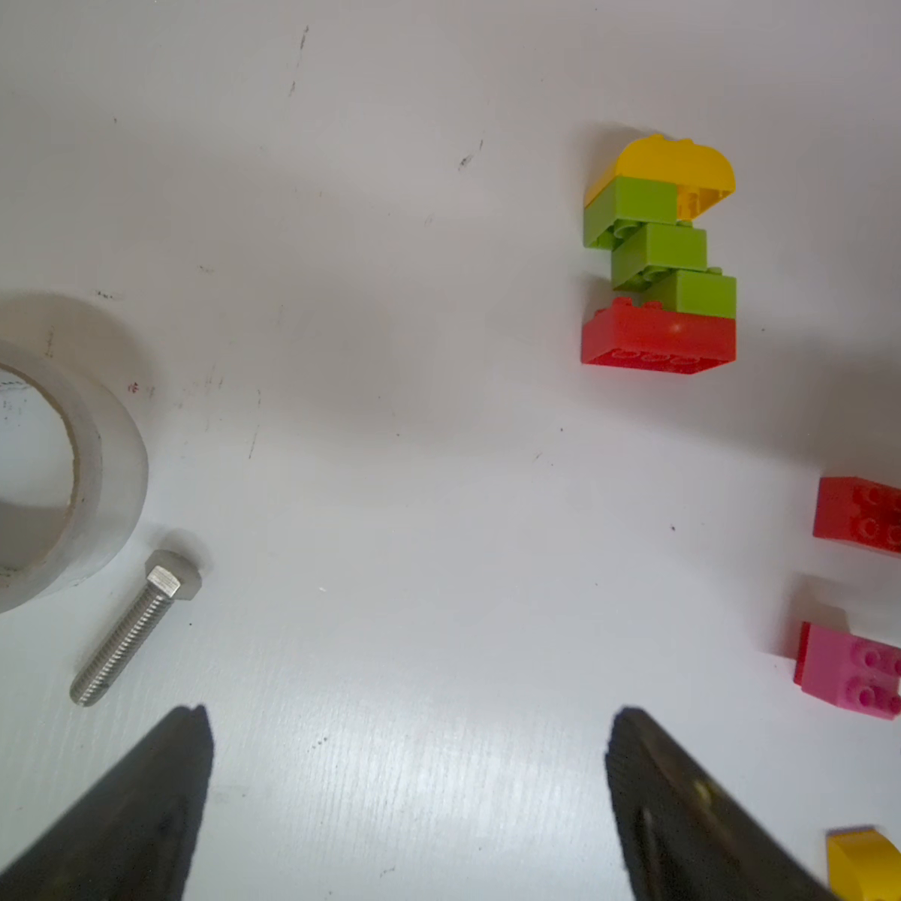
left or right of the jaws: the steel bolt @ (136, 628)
Left, I think.
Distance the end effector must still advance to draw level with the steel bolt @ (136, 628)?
The steel bolt @ (136, 628): 94 millimetres.
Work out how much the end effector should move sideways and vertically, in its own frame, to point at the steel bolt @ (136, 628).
Move 114 millimetres to the left and 69 millimetres down.
